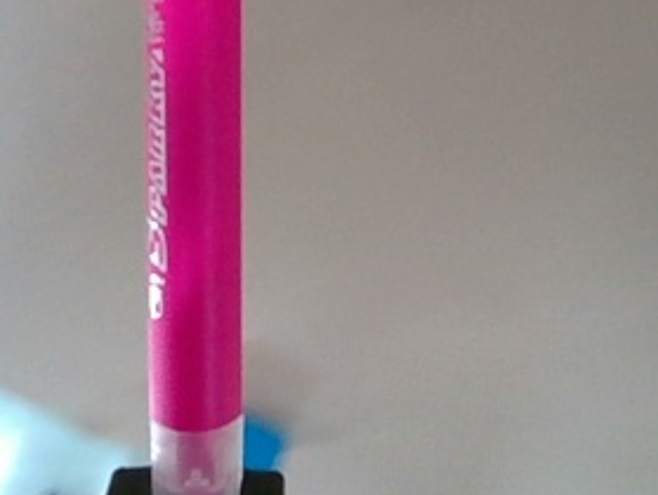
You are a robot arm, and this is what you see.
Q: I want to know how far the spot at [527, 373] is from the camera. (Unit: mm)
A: approx. 570 mm
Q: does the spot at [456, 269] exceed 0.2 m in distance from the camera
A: yes
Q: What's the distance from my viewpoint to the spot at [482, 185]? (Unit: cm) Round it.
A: approx. 42 cm
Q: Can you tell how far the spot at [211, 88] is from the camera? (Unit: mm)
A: approx. 129 mm
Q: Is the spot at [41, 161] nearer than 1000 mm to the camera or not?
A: yes
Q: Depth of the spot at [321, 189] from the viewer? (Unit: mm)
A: approx. 445 mm
